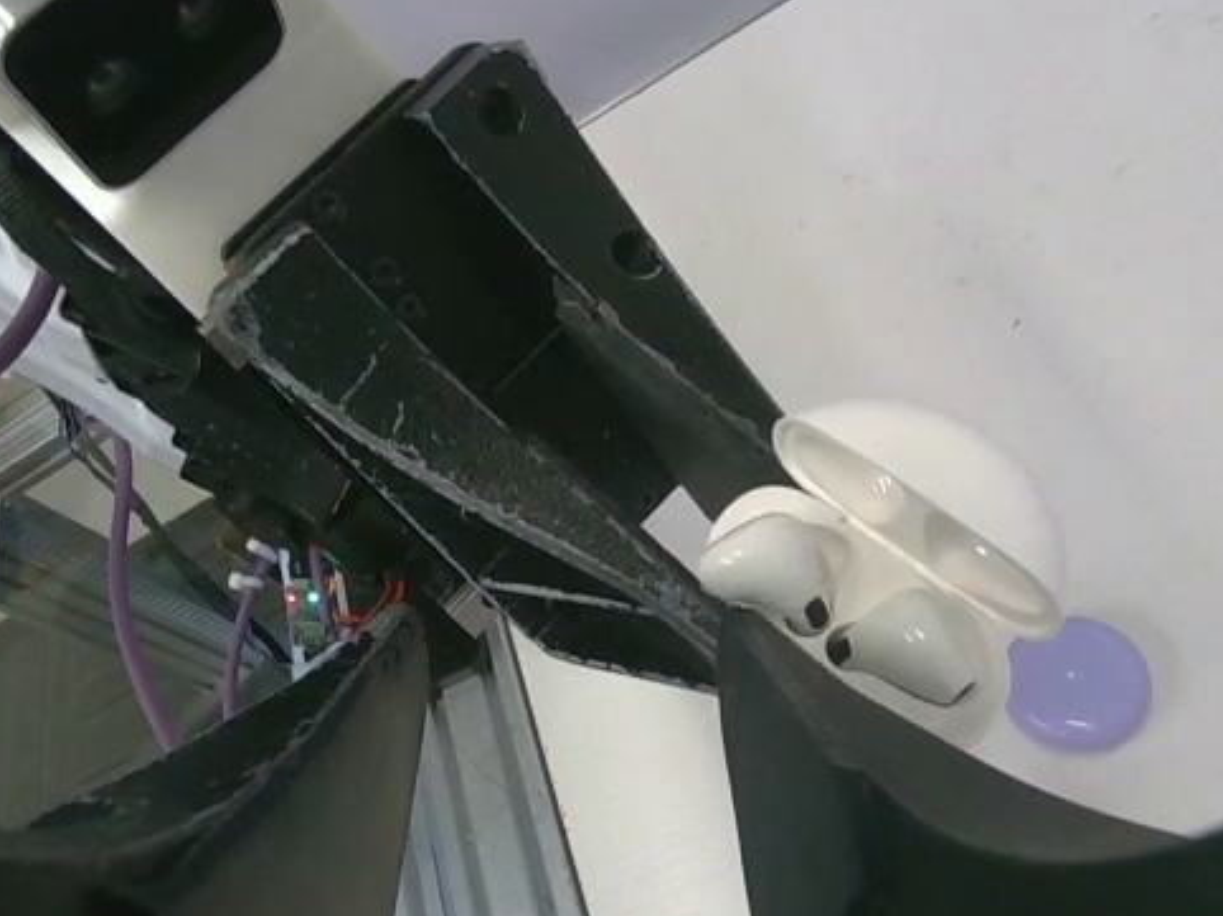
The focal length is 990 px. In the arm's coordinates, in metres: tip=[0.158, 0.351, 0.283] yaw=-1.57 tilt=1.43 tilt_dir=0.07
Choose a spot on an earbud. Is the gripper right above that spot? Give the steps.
Earbud: at (909, 640)
Where the gripper would land: (894, 895)
Gap right in the picture ≈ 0.048 m
Gap up in the picture ≈ -0.009 m (as if seen from straight overhead; perspective puts the point's pixel above the landing spot)
Picture right, in the arm's axes = (cos(yaw), sin(yaw)) = (cos(-1.57), sin(-1.57)) = (0.001, -1.000)
Picture up, in the arm's axes = (-sin(yaw), cos(yaw)) = (1.000, 0.001)
Move = gap right × picture right + gap up × picture up = 0.048 × (0.001, -1.000) + (-0.009) × (1.000, 0.001) = (-0.009, -0.048) m
Goal = tip + move = (0.158, 0.351) + (-0.009, -0.048) = (0.149, 0.303) m
Length of the move = √((-0.009)² + (-0.048)²) = 0.049 m
Lined up (within 0.02 m)? 0.049 ≥ 0.02, so no
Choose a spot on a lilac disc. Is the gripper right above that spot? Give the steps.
Lilac disc: at (1082, 688)
Where the gripper would land: (894, 895)
Gap right in the picture ≈ 0.077 m
Gap up in the picture ≈ 0.059 m
Picture right, in the arm's axes = (cos(yaw), sin(yaw)) = (cos(-1.57), sin(-1.57)) = (0.001, -1.000)
Picture up, in the arm's axes = (-sin(yaw), cos(yaw)) = (1.000, 0.001)
Move = gap right × picture right + gap up × picture up = 0.077 × (0.001, -1.000) + 0.059 × (1.000, 0.001) = (0.059, -0.077) m
Goal = tip + move = (0.158, 0.351) + (0.059, -0.077) = (0.217, 0.274) m
Length of the move = √(0.059² + (-0.077)²) = 0.097 m
Lined up (within 0.02 m)? 0.097 ≥ 0.02, so no
